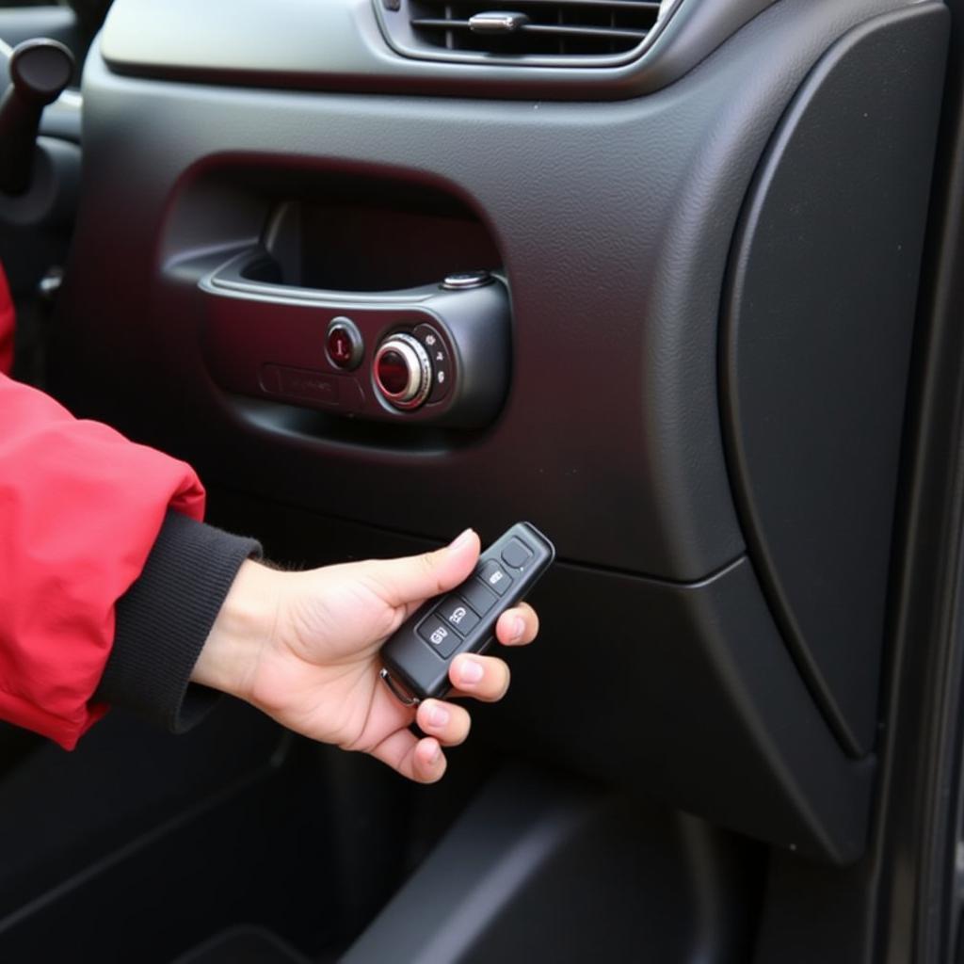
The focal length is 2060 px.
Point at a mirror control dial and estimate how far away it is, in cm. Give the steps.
Position in the image: (402, 371)
Opposite edges: (396, 333), (409, 408)
Apparent span = sqrt((409 - 396)^2 + (408 - 333)^2) = 76 px
True span: about 3.4 cm
Depth = focal length * true span / apparent span = 2060 * 3.4 / 76 = 92.2 cm
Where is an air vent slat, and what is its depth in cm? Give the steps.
Position in the image: (538, 29)
Opposite edges: (411, 24), (645, 35)
Apparent span = sqrt((645 - 411)^2 + (35 - 24)^2) = 234 px
True span: about 10.1 cm
Depth = focal length * true span / apparent span = 2060 * 10.1 / 234 = 88.9 cm
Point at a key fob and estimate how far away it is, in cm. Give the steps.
Position in the image: (463, 615)
Opposite edges: (392, 690), (542, 534)
Apparent span = sqrt((542 - 392)^2 + (690 - 534)^2) = 216 px
True span: about 9.2 cm
Depth = focal length * true span / apparent span = 2060 * 9.2 / 216 = 87.7 cm
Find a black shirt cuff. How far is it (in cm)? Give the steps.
Position in the image: (170, 623)
Opposite edges: (139, 714), (205, 524)
Apparent span = sqrt((205 - 139)^2 + (714 - 524)^2) = 201 px
True span: about 8.4 cm
Depth = focal length * true span / apparent span = 2060 * 8.4 / 201 = 86.1 cm
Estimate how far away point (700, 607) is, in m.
0.89
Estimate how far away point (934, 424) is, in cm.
94.8
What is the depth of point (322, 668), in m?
0.90
